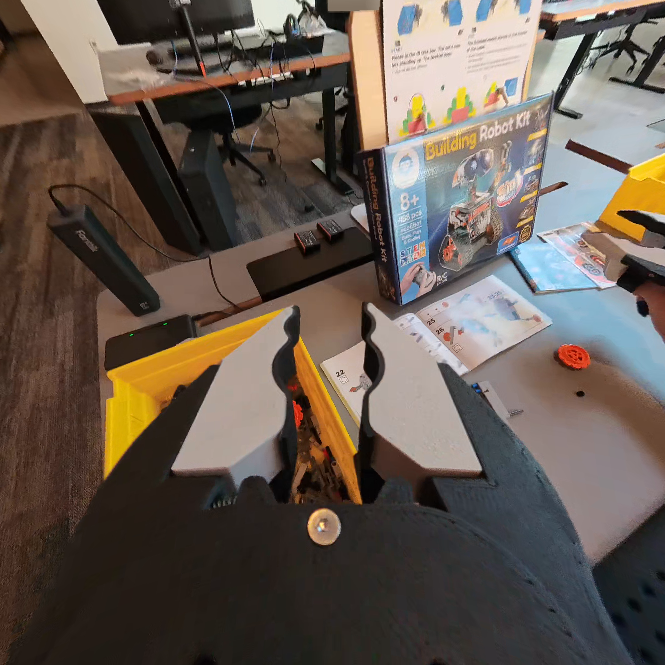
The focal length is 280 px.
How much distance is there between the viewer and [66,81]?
351.6 cm

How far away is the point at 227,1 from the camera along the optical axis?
1.076 metres

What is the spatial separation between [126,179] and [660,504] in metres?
3.100

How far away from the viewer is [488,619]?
40 mm

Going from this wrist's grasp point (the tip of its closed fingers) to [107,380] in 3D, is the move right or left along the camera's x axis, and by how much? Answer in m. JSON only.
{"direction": "left", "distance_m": 0.335}

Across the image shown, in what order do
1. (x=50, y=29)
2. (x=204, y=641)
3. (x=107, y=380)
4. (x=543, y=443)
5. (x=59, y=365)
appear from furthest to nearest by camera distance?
(x=50, y=29) → (x=59, y=365) → (x=107, y=380) → (x=543, y=443) → (x=204, y=641)

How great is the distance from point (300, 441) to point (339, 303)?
0.239 m

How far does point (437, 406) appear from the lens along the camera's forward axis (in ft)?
0.258

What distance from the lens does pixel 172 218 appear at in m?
1.459

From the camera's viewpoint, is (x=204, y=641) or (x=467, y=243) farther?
(x=467, y=243)

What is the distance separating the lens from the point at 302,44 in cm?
129.3

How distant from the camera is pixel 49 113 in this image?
3.053m

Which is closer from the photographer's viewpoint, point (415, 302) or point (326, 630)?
point (326, 630)

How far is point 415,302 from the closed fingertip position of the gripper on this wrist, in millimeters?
368

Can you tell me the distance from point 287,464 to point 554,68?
5380 mm

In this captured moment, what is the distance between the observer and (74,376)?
48.54 inches

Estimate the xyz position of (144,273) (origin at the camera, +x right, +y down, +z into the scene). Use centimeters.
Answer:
(-106.4, -33.2, 157.9)

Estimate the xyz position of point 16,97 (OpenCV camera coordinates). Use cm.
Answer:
(-370.8, -276.0, 327.7)

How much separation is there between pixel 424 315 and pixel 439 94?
33.0cm

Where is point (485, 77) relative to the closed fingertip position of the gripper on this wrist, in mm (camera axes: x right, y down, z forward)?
(238, -383, 281)

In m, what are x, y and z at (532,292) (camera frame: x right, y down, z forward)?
(0.352, -0.070, 0.492)

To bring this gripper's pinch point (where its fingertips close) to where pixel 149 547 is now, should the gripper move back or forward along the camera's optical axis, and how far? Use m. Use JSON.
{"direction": "back", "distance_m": 0.105}

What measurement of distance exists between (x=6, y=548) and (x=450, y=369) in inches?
58.98

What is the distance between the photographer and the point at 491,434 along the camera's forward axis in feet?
0.231

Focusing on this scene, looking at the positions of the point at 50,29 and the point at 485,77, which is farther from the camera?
the point at 50,29

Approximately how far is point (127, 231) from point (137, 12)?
3.747 feet

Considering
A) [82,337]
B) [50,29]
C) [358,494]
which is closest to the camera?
[358,494]
